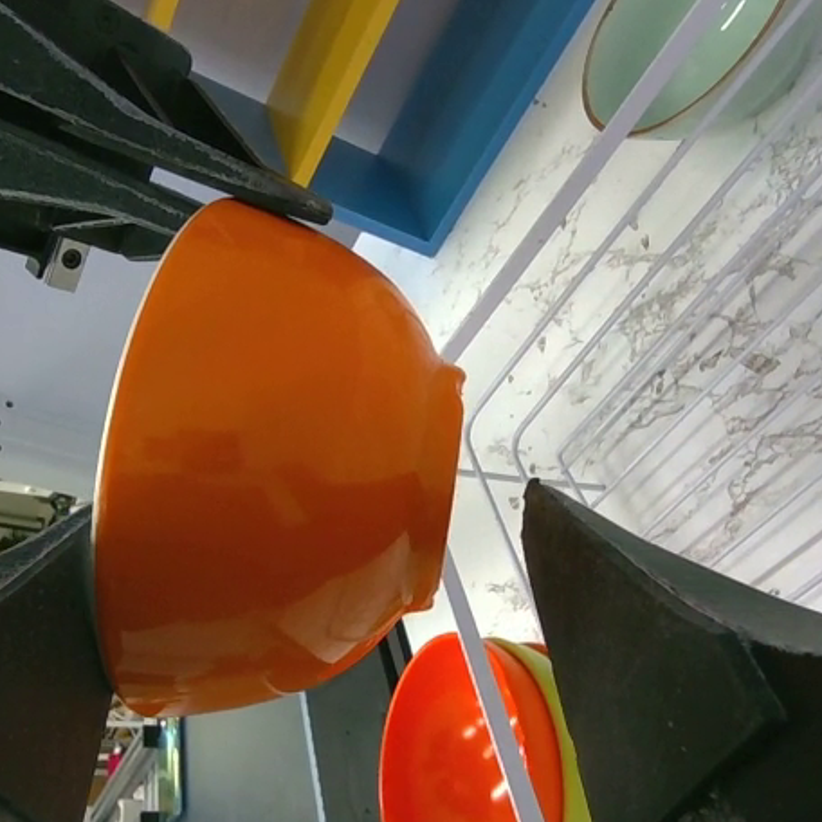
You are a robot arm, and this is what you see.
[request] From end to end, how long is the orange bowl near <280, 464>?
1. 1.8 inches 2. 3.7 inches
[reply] 2.
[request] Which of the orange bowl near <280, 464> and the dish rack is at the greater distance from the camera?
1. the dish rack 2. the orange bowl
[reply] 1.
